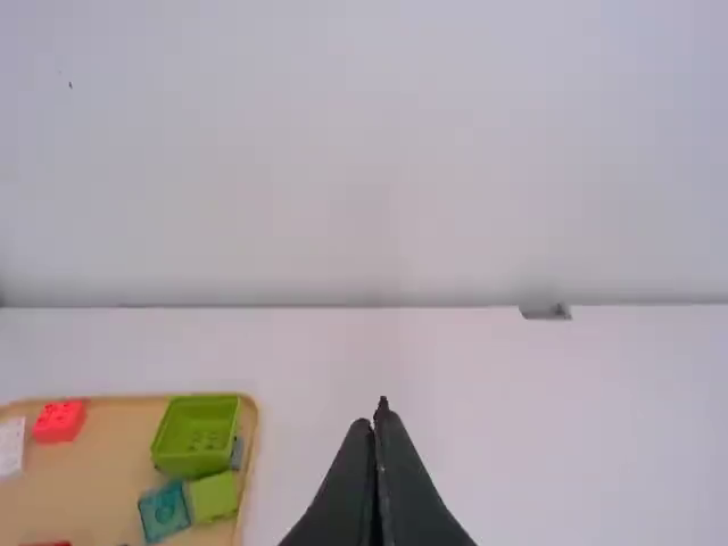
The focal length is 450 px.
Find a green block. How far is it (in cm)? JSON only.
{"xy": [198, 435], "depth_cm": 38.9}
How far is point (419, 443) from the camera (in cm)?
42.4
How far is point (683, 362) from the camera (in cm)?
52.4
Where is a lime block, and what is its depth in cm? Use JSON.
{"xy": [213, 497], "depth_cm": 34.7}
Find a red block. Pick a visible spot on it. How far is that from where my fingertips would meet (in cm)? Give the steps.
Where the fingertips would meet: pixel (376, 438), depth ≈ 9.5 cm
Red block: pixel (59, 421), depth ≈ 40.9 cm
Forward = object depth - fingertip depth = 40.9 - 9.5 = 31.4 cm
Right of the fingertips ≈ -29.3 cm
Down from the fingertips ≈ 10.0 cm
Straight-line distance = √(forward² + right² + down²) = √(31.4² + (-29.3)² + 10.0²) = 44.1 cm
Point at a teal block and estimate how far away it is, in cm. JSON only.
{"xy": [165, 510], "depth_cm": 34.4}
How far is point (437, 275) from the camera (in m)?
0.62
